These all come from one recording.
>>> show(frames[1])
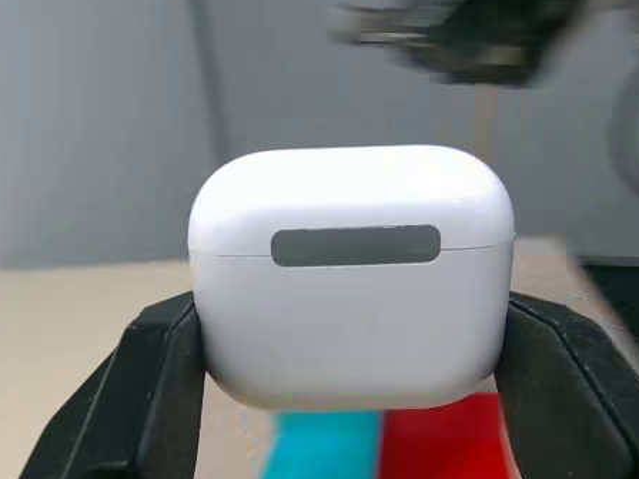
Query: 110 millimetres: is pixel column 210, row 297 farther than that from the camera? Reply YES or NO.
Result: NO
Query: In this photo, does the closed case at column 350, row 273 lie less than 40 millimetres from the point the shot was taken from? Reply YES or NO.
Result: NO
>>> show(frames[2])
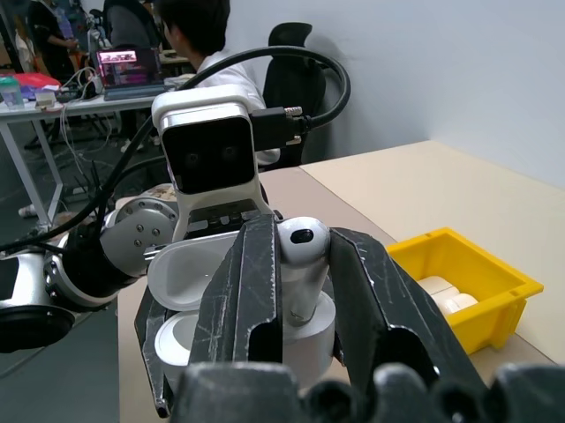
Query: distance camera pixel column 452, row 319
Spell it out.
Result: two hundred seventy-eight millimetres
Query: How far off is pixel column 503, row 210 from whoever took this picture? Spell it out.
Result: five hundred eighty-four millimetres
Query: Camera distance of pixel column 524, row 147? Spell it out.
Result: six hundred fifty-five millimetres
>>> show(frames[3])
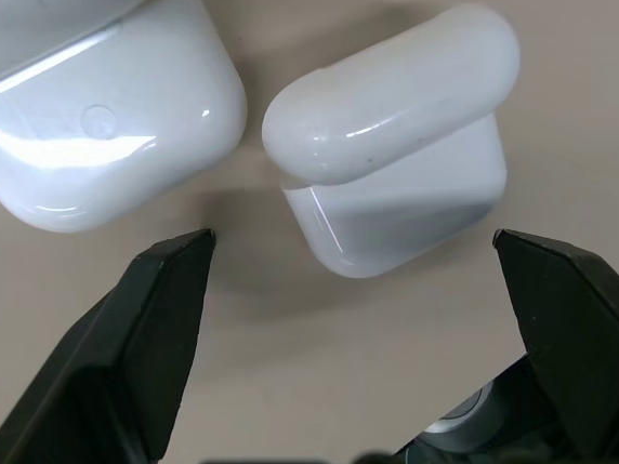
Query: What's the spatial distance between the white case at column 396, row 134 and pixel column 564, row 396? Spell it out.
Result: fifty-six millimetres
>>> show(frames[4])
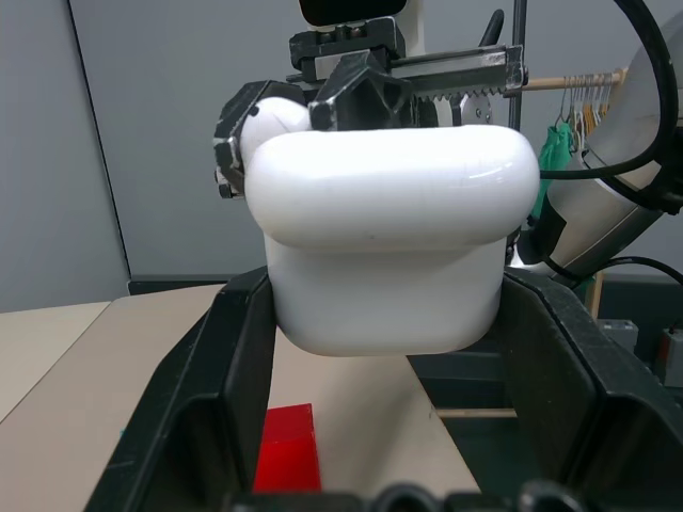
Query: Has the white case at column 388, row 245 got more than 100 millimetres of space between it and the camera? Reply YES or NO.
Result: NO
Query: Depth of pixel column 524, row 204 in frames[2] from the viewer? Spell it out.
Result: six hundred seven millimetres
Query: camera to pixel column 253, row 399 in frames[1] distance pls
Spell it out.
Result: ninety-one millimetres
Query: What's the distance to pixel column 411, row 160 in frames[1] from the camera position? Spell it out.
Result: eighty-six millimetres
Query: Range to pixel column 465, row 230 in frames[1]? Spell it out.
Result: eighty-two millimetres
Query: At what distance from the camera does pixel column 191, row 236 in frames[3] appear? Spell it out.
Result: ninety-one millimetres
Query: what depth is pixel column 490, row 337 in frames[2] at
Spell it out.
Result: three hundred twenty-one millimetres
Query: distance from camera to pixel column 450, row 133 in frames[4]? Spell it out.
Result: sixty-nine millimetres
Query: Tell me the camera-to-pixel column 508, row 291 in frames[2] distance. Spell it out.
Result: three hundred four millimetres
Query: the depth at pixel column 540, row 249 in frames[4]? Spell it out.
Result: three hundred thirty-two millimetres
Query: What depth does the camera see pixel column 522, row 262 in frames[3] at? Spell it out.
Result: ninety millimetres
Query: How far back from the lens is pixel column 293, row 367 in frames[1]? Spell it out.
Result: eighty-eight millimetres
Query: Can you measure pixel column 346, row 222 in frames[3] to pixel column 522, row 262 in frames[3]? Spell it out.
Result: thirty-eight millimetres
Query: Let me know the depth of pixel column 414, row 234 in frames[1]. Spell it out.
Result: eighty-three millimetres
